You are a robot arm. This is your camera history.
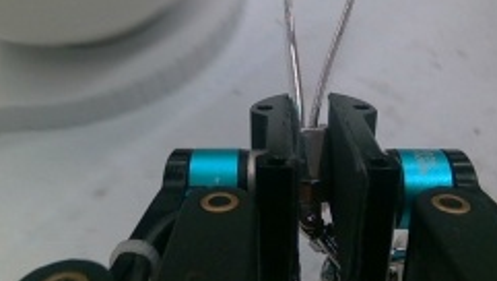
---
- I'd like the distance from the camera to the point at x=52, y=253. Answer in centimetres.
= 16
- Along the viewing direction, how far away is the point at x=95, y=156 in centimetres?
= 18
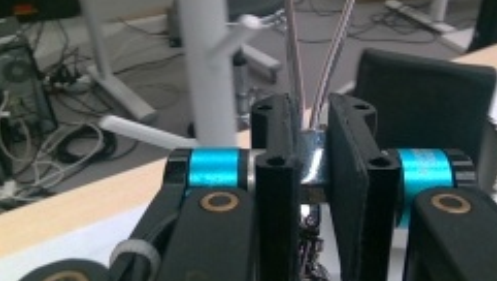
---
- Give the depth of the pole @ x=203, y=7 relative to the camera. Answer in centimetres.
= 19
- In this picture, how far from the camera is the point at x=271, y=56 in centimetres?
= 203
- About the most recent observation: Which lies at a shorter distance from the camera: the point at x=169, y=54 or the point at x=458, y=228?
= point at x=458, y=228
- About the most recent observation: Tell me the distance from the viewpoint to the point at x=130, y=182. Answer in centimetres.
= 44
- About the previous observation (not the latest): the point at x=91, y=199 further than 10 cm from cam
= yes
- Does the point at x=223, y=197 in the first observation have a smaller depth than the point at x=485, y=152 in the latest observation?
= yes
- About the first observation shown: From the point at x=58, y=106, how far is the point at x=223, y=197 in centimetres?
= 13
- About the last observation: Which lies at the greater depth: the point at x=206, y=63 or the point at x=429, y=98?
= point at x=429, y=98
